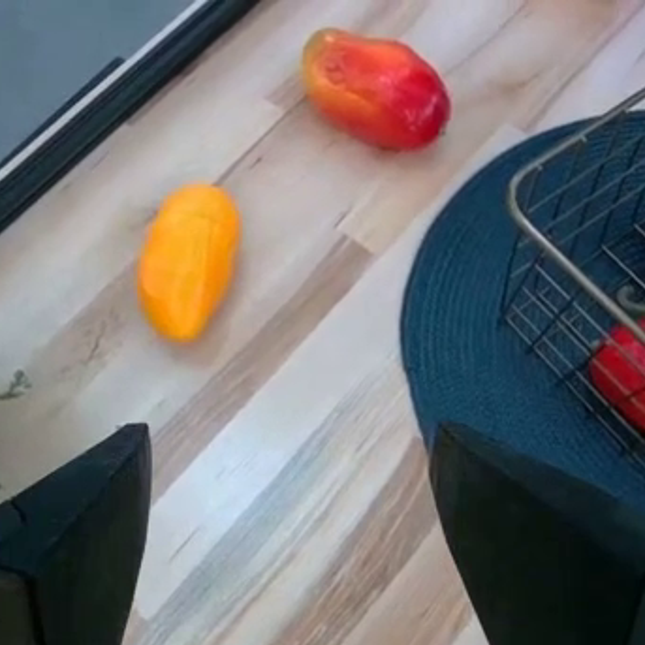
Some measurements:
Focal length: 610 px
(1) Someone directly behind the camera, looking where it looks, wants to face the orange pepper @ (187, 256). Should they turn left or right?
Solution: Left
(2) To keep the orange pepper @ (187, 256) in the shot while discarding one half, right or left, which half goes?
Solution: Right
